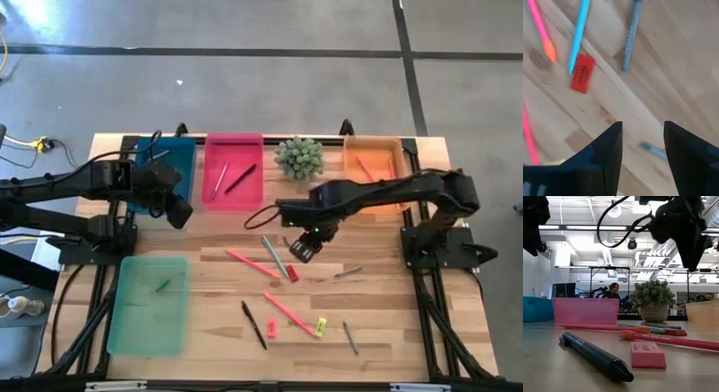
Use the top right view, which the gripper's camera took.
Operator: Relative to the claw's center line in the wrist camera, how far up or down is the cyan pen at [580, 32] (inches)? Round it.
Robot: 2 in up.
Operator: Which way, and how far, should the hand shift sideways to be centered on the red eraser at [582, 72] (inches)? Round it.
Robot: 3 in to the left.
Operator: How much approach distance remains between the fingertips and the grey crayon at [632, 38] (inches)? Round it.
Robot: 5 in.
Operator: In the wrist camera, up or down from the end effector centerline, how far is the grey crayon at [632, 38] (inches)? Round it.
Robot: 2 in up.
Operator: Tell me the along-axis distance from the gripper's tips to the cyan pen at [580, 32]. Answer in inches. Round it.
Robot: 5 in.
